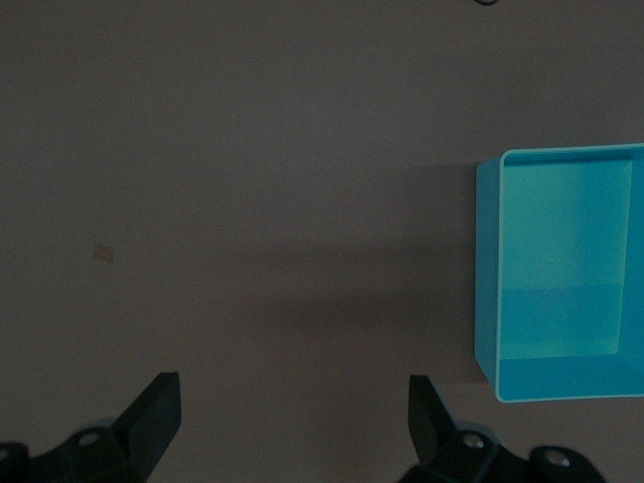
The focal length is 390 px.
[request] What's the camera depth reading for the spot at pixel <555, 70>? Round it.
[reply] 21 inches
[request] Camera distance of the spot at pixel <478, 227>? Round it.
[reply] 22 inches
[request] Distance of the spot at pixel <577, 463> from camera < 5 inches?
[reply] Yes
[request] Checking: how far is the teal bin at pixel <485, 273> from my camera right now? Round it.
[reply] 21 inches
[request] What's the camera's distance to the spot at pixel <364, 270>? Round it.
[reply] 23 inches
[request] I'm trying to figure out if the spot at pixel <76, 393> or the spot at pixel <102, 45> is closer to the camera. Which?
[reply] The spot at pixel <102, 45>
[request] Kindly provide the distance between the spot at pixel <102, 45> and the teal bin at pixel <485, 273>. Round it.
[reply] 24 inches
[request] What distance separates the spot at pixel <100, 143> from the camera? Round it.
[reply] 22 inches
